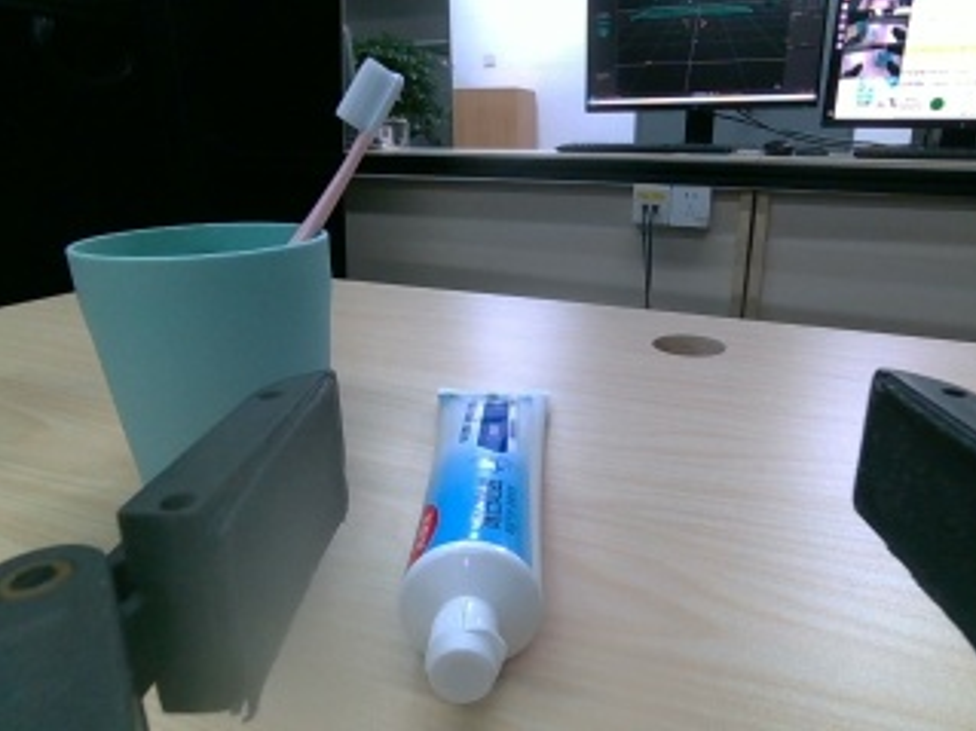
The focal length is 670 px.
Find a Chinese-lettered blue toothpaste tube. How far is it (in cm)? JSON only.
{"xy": [469, 585], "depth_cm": 16.7}
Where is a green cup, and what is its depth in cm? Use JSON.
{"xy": [203, 295], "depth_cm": 20.8}
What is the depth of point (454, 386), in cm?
37.7
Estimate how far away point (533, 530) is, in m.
0.193
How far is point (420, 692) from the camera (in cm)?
17.1
